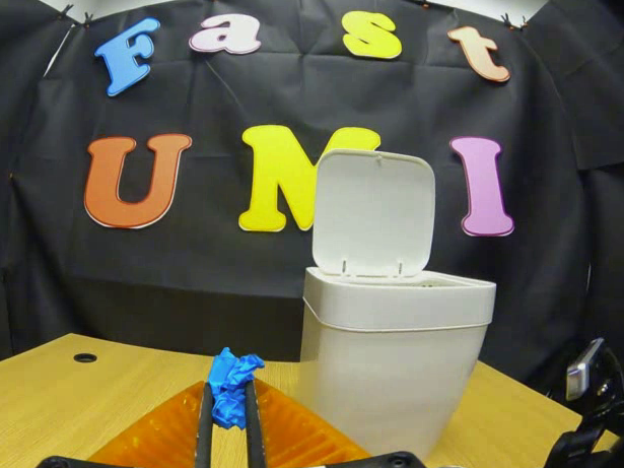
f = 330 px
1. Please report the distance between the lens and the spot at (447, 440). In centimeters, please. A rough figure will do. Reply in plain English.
Relative to the camera, the spot at (447, 440) sits at a depth of 35 cm.
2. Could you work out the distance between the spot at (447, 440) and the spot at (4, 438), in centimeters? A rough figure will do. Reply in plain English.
The distance separating the spot at (447, 440) and the spot at (4, 438) is roughly 59 cm.
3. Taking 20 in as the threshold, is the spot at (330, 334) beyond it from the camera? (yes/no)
No
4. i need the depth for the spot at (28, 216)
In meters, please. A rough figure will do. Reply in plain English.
Seen from the camera, the spot at (28, 216) lies at a depth of 0.63 m.
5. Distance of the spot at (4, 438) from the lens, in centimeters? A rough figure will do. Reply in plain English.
From the viewpoint of this photo, the spot at (4, 438) is 17 cm away.
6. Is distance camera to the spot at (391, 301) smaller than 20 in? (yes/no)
Yes
